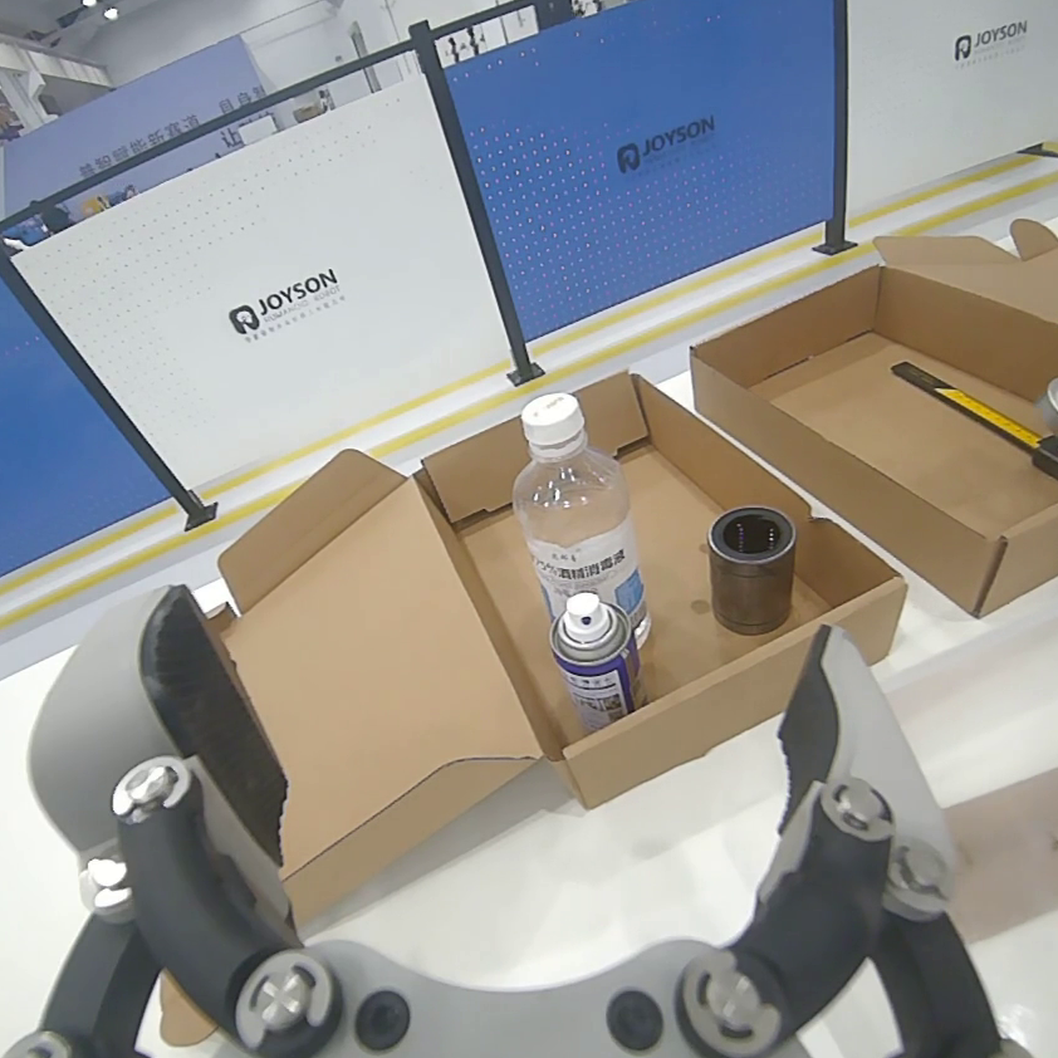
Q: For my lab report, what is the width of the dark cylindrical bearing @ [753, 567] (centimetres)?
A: 4.8 centimetres wide.
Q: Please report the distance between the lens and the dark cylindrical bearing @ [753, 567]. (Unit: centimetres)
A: Roughly 35.1 centimetres.
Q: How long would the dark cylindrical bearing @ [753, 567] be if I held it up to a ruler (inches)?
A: About 3.3 inches, I think.
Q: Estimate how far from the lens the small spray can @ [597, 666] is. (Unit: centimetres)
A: 30.6 centimetres, roughly.
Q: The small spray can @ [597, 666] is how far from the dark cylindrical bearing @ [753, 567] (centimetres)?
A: Close to 12.0 centimetres.
